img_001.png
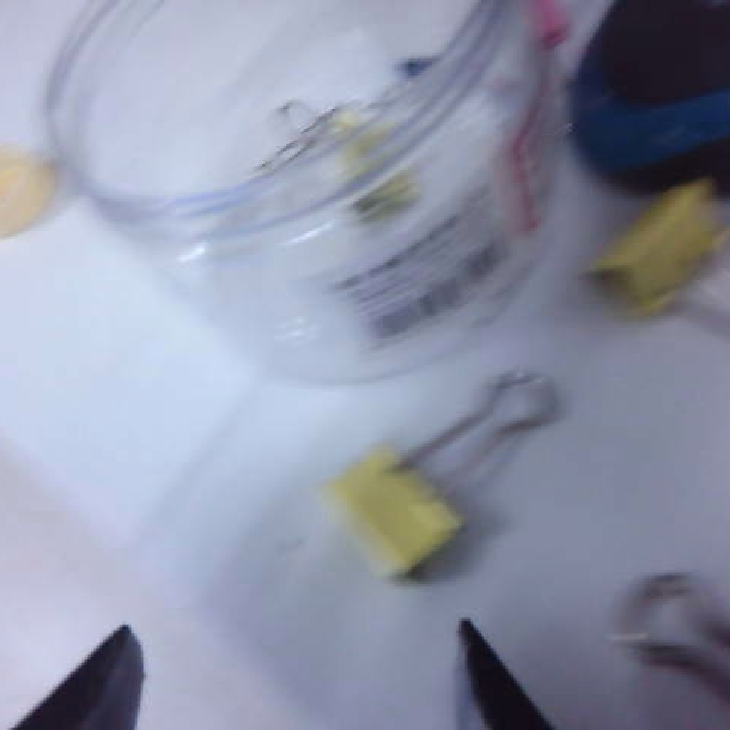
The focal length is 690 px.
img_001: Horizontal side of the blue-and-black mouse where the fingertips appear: left
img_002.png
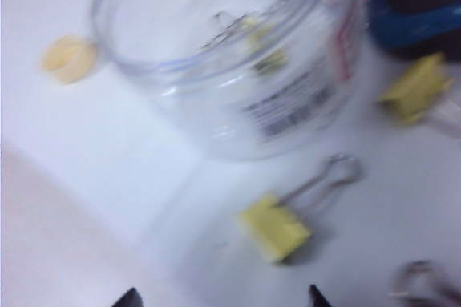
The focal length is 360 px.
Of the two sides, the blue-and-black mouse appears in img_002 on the right.
